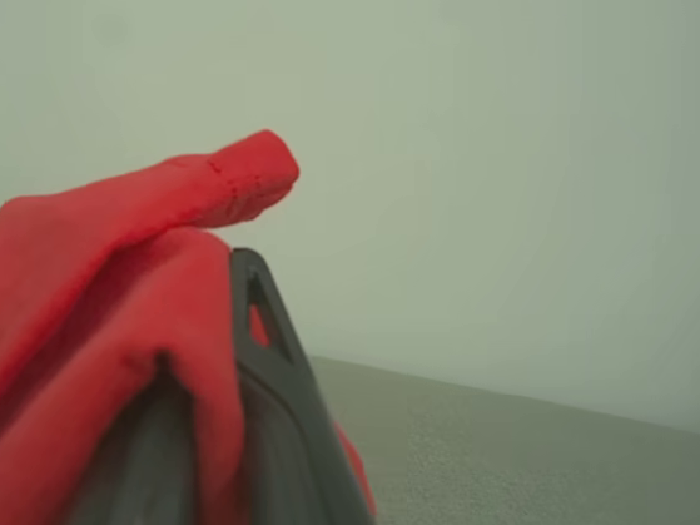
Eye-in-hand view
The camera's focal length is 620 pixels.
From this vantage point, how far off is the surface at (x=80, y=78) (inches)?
20.5 in

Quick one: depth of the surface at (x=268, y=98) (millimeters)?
553 mm

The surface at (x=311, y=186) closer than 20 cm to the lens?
no

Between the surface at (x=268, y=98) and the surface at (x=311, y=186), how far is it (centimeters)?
9.1 cm

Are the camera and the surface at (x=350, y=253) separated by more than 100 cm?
no

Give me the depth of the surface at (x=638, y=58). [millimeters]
582 mm

